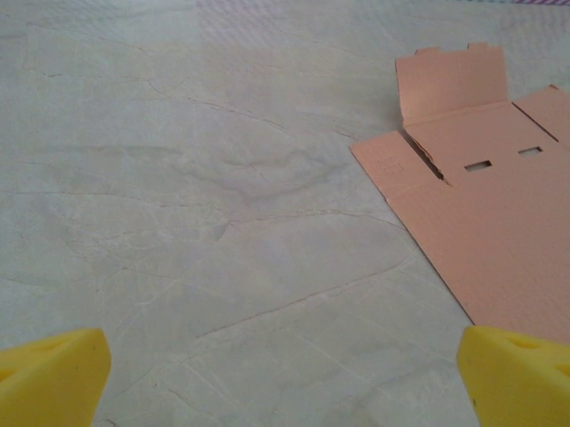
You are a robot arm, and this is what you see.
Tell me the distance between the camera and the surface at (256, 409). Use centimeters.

roughly 13 cm

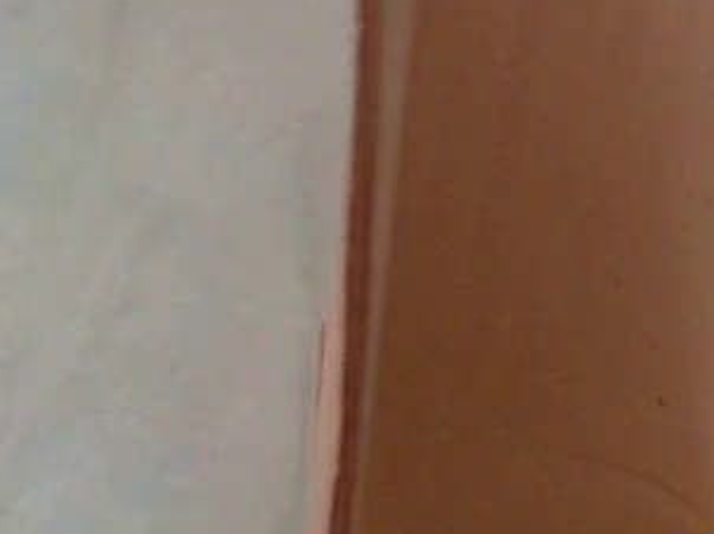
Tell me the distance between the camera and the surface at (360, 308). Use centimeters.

roughly 8 cm

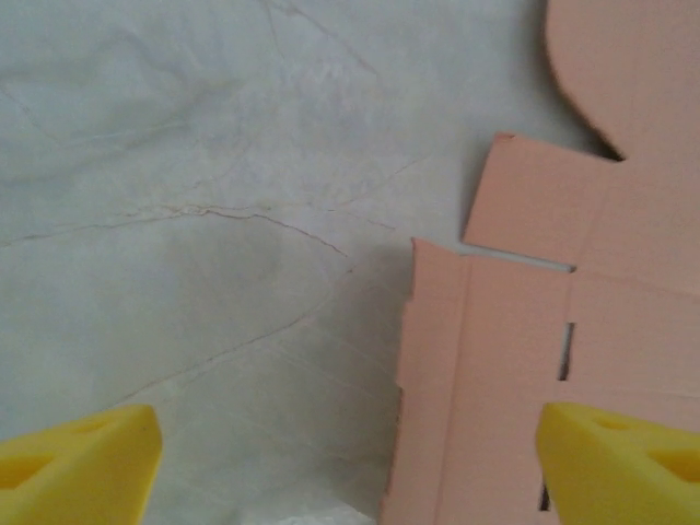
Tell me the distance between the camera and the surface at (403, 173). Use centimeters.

roughly 13 cm

